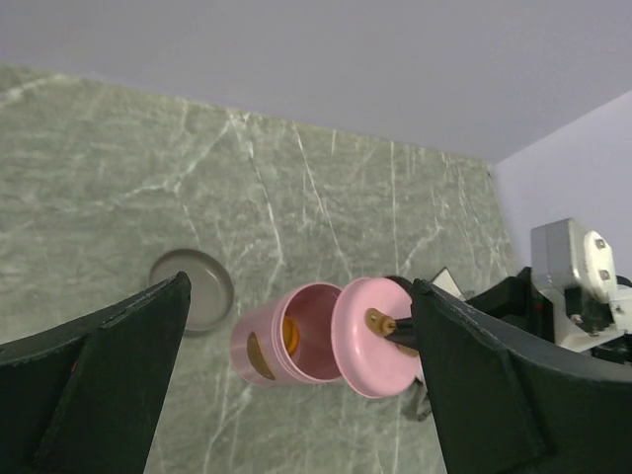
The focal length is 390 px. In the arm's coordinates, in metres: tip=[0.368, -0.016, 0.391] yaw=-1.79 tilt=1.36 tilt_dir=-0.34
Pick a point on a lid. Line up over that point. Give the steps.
Lid: at (363, 341)
Spot straight below the gripper: (146, 375)
Error right in the image ≈ 0.135 m
Error up in the image ≈ 0.016 m
Image right, in the arm's axes = (cos(yaw), sin(yaw)) = (cos(-1.79), sin(-1.79)) = (-0.217, -0.976)
Image up, in the arm's axes = (-sin(yaw), cos(yaw)) = (0.976, -0.217)
Move = error right × image right + error up × image up = 0.135 × (-0.217, -0.976) + 0.016 × (0.976, -0.217) = (-0.014, -0.135) m
Goal = tip + move = (0.368, -0.016) + (-0.014, -0.135) = (0.354, -0.151) m
Length of the move = √((-0.014)² + (-0.135)²) = 0.136 m
Lined up before moving (within 0.02 m)? 0.136 ≥ 0.02, so no
